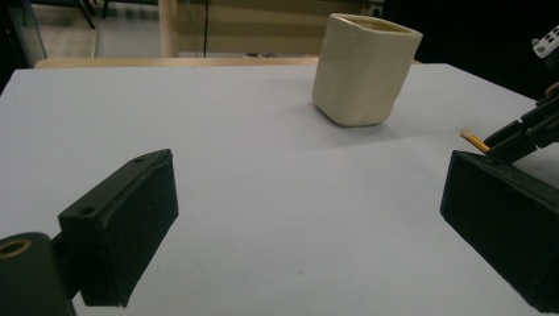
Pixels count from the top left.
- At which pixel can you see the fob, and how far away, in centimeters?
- No fob in view, so I can't say.
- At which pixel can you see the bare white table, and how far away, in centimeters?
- 218,132, 28.8 cm
